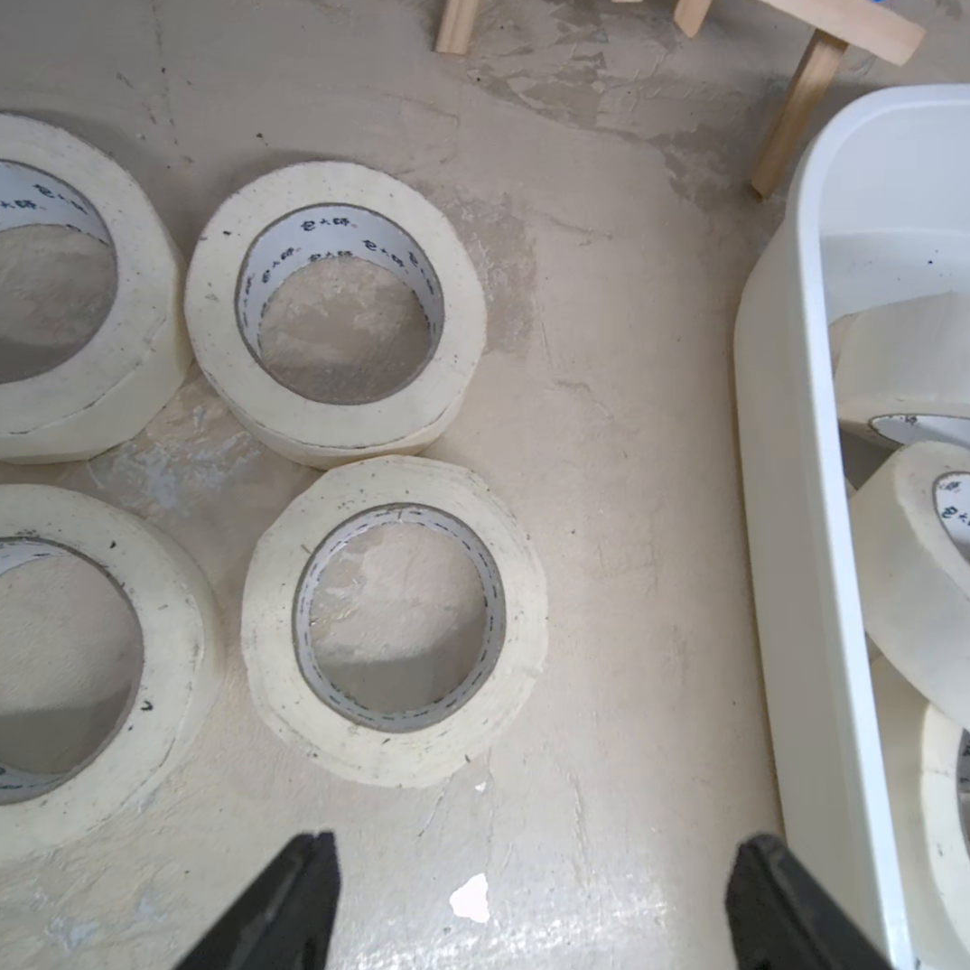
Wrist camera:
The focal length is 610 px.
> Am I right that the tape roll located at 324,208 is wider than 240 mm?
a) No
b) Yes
a
